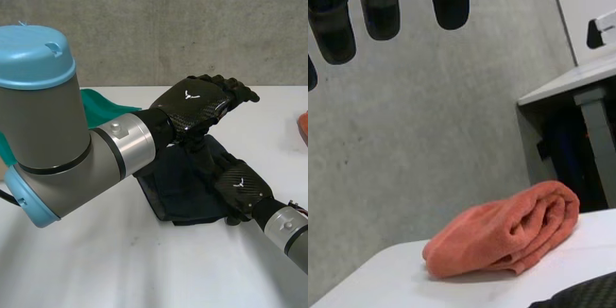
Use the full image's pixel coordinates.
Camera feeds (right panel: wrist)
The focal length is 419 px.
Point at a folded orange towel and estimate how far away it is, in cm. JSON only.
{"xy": [510, 230], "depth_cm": 55.4}
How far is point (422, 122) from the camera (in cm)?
115.0
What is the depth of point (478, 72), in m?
1.49
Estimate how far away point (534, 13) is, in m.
2.15
